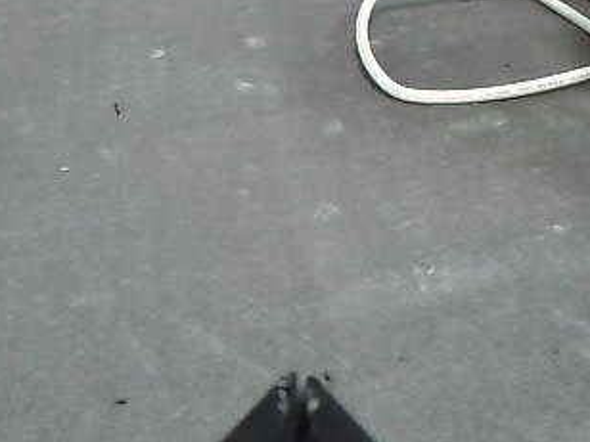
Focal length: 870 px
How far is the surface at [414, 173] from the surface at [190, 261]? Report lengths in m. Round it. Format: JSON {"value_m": 0.12}
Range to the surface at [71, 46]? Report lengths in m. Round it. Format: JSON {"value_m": 0.60}
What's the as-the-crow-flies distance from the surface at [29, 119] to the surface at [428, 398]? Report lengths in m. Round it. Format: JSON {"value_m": 0.31}
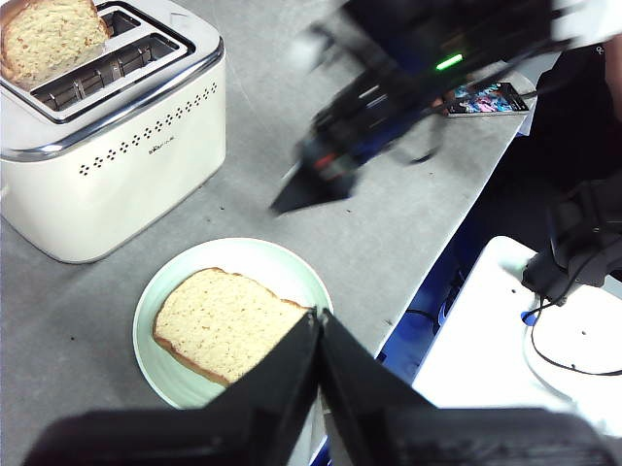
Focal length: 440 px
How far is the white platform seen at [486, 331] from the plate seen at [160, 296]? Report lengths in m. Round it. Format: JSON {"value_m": 0.37}
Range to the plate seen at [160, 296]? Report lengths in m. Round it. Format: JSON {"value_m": 0.46}
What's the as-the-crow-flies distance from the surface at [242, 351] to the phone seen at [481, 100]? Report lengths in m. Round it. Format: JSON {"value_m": 0.61}
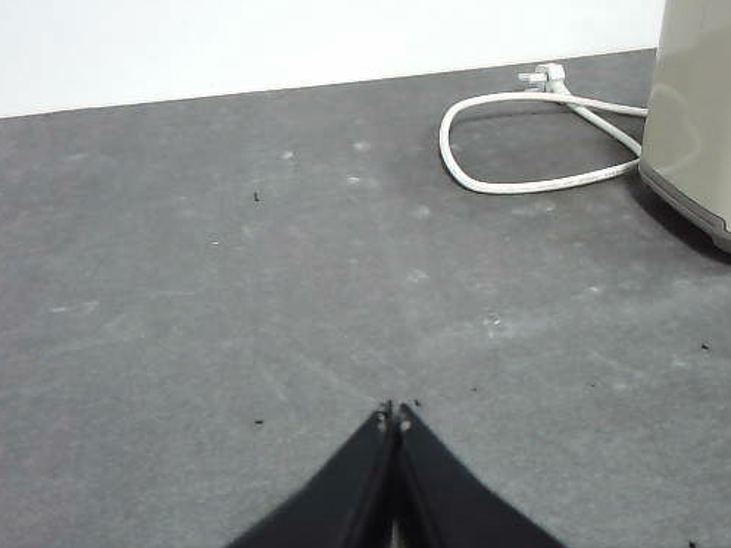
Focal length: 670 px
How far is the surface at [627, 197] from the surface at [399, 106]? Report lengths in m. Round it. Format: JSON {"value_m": 0.28}
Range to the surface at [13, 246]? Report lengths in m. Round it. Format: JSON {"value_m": 0.47}
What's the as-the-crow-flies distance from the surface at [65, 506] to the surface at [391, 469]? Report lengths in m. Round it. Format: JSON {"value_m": 0.22}
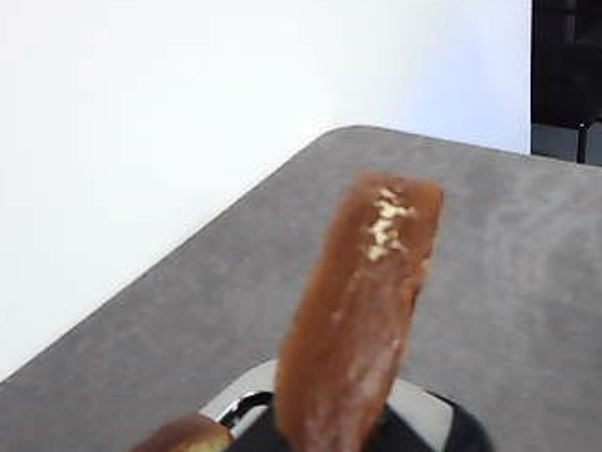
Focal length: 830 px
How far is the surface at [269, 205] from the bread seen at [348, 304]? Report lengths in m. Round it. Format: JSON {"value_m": 0.85}
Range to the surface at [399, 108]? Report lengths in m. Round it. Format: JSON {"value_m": 1.25}
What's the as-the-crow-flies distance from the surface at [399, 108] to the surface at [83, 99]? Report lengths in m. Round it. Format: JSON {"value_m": 0.60}
